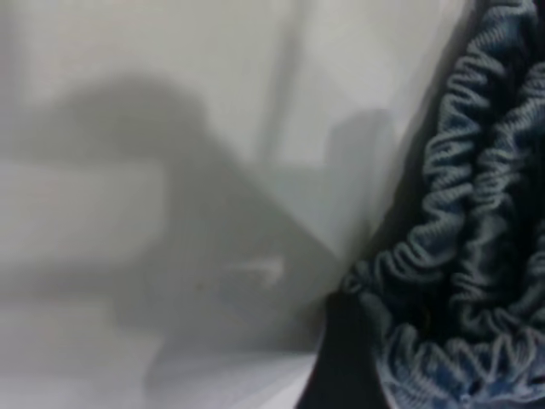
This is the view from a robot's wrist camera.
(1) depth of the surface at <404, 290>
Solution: It's 4.8 in away.
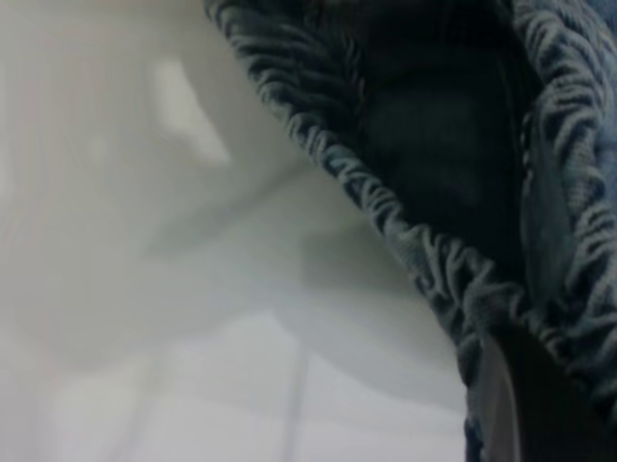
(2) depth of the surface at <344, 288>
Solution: It's 7.9 in away.
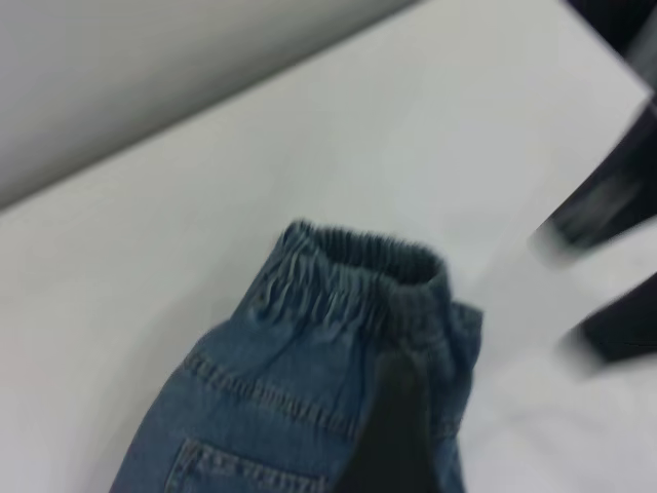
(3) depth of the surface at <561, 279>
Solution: It's 20.4 in away.
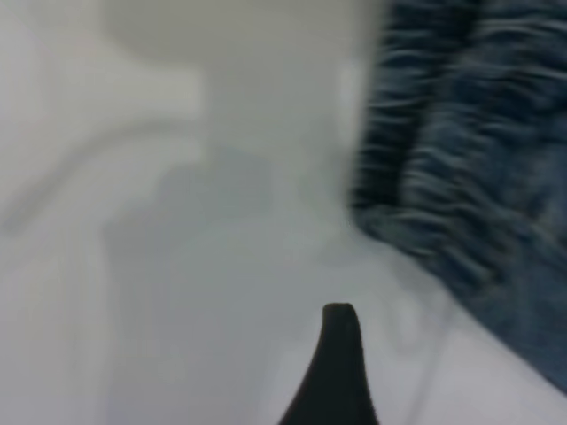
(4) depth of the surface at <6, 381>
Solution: It's 7.0 in away.
